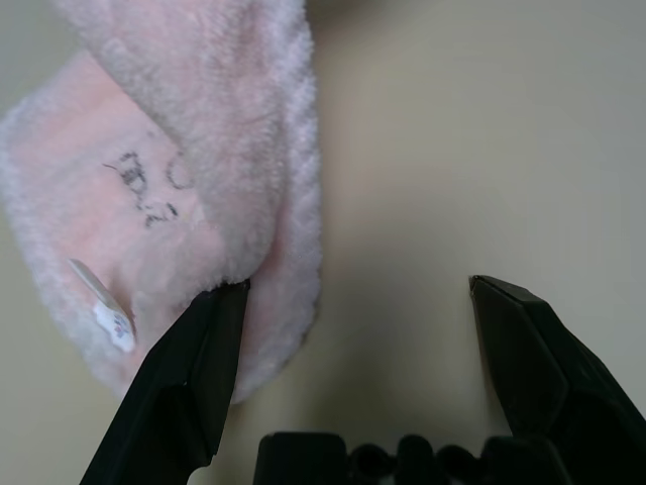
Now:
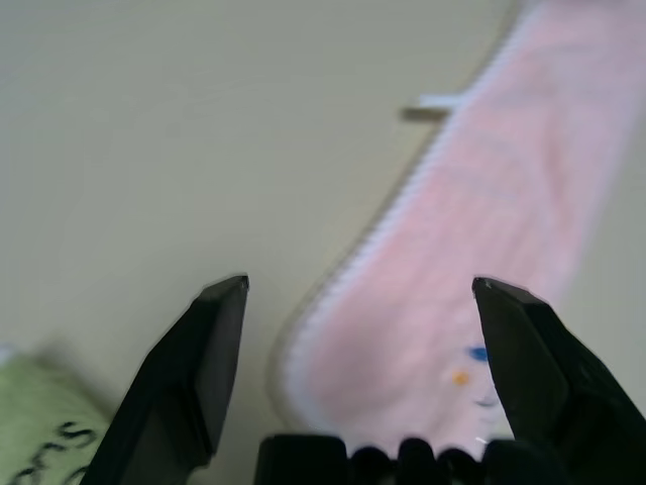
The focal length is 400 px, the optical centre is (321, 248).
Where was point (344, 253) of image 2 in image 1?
hidden
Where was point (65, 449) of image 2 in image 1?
out of view
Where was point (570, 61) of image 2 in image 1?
out of view
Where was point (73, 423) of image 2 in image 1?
out of view
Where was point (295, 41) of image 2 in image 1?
out of view
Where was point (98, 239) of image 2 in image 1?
out of view
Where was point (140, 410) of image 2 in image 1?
on the gripper
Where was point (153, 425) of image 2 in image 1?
on the gripper
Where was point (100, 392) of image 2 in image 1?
out of view
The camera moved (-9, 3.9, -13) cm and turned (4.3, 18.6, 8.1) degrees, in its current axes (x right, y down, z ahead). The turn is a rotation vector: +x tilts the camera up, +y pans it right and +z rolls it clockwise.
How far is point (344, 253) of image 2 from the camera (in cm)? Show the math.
Match in image 1: hidden, so can't triangulate
Depth ≈ 25.4 cm
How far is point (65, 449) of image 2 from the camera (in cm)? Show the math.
Match in image 1: out of view, so can't triangulate
Depth ≈ 17.0 cm
